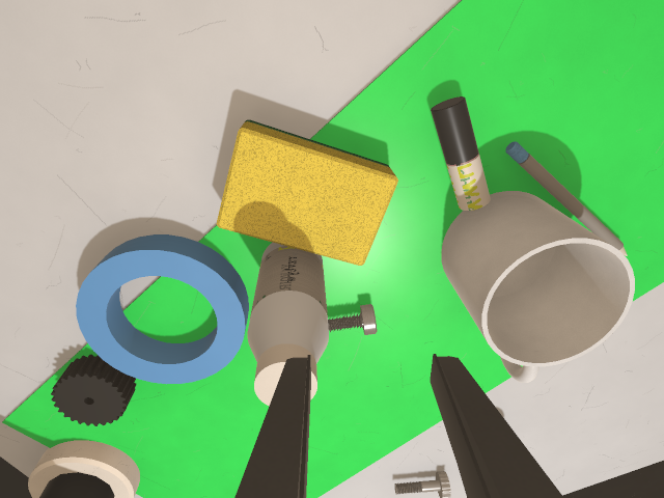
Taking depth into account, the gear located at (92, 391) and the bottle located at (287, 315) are 206 mm apart.
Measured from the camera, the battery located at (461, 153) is 258 mm away.
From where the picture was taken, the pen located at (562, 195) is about 287 mm away.
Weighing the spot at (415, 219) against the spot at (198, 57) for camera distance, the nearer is the spot at (198, 57).
